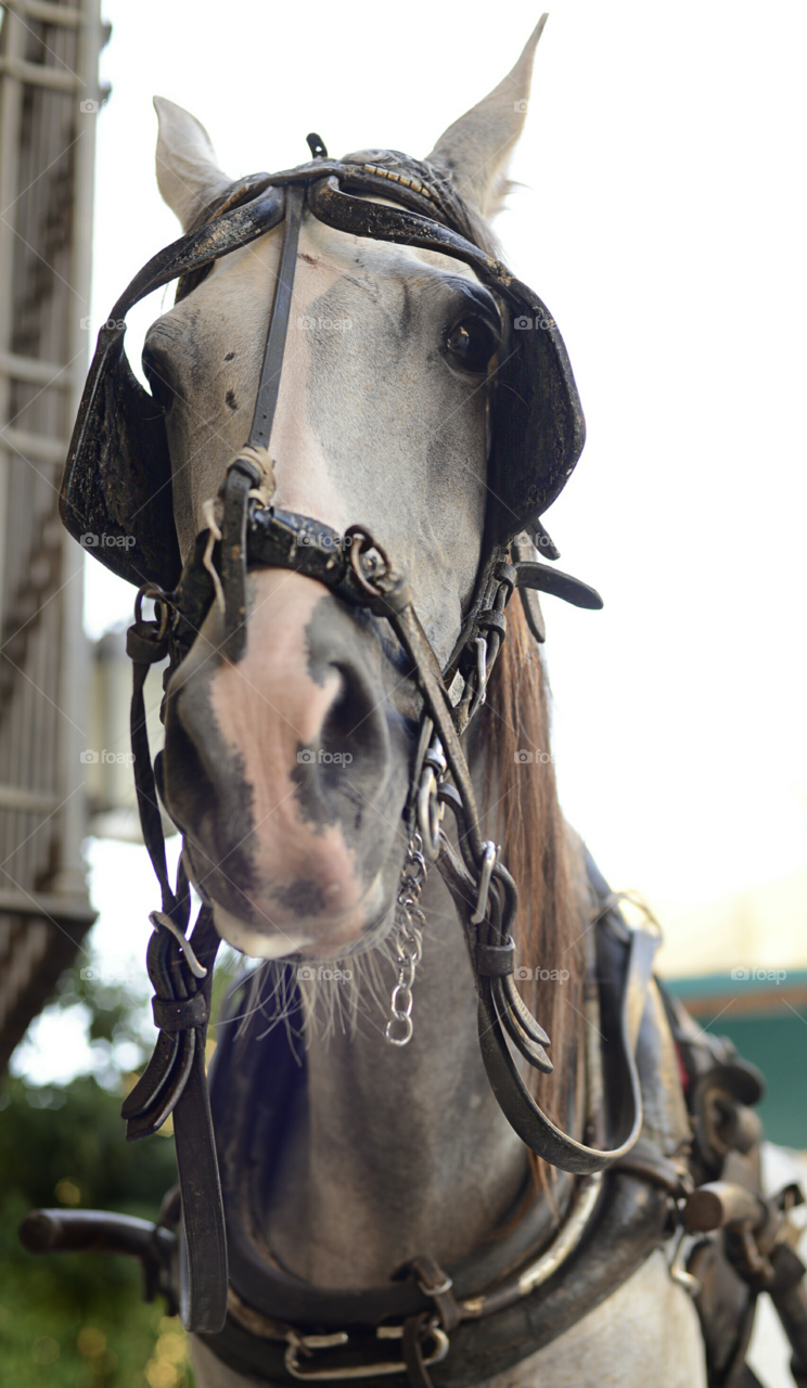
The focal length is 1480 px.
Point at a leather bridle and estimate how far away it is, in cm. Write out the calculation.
Position in the image: (440, 715)
Opposite edges: (223, 1314), (316, 165)
Span in pixels = sqrt((316 - 223)^2 + (1314 - 165)^2) = 1153 px
Real span ≈ 74.3 cm
Depth = focal length * real span / span in pixels = 1480 * 74.3 / 1153 = 95.4 cm
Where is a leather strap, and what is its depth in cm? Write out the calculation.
Position in the image: (177, 1032)
Opposite edges: (138, 605), (204, 1327)
Span in pixels = sqrt((204 - 138)^2 + (1327 - 605)^2) = 725 px
Real span ≈ 47.5 cm
Depth = focal length * real span / span in pixels = 1480 * 47.5 / 725 = 97.0 cm
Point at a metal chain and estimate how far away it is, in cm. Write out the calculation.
Position in the image: (409, 942)
Opposite edges: (397, 1042), (417, 834)
Span in pixels = sqrt((417 - 397)^2 + (1042 - 834)^2) = 209 px
Real span ≈ 13.7 cm
Depth = focal length * real span / span in pixels = 1480 * 13.7 / 209 = 97.0 cm
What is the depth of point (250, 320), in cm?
96.0
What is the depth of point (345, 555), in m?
0.850
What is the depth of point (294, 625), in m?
0.813
